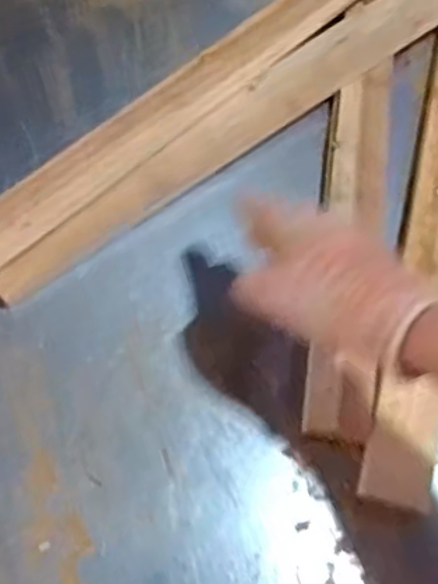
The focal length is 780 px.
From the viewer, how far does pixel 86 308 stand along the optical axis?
0.628m

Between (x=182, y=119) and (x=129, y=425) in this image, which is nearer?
(x=129, y=425)

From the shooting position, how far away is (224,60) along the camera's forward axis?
2.282 feet

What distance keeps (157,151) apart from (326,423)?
26.3cm

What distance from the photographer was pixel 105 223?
629 mm

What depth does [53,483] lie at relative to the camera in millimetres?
579

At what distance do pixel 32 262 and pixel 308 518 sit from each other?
28.5 centimetres

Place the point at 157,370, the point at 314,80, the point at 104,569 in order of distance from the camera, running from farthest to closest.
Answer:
the point at 314,80
the point at 157,370
the point at 104,569

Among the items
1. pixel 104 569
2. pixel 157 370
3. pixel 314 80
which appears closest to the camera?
pixel 104 569

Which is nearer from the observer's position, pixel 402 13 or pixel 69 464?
pixel 69 464

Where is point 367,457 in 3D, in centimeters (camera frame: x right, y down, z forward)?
(11.1, 12.4, 60.0)

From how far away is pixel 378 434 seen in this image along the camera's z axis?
23.71 inches

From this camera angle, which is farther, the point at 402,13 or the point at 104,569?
the point at 402,13

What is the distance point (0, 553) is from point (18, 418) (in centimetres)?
9.7

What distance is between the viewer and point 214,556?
56.9cm

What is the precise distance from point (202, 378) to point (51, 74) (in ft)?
1.083

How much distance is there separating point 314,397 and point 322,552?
0.366 ft

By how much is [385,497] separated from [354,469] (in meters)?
0.029

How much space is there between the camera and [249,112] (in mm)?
684

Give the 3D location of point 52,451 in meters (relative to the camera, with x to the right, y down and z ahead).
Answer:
(-0.125, 0.119, 0.588)

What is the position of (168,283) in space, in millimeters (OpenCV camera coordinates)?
(-42, -7, 645)

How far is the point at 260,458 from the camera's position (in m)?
0.597

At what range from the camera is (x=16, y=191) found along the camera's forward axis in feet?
2.070
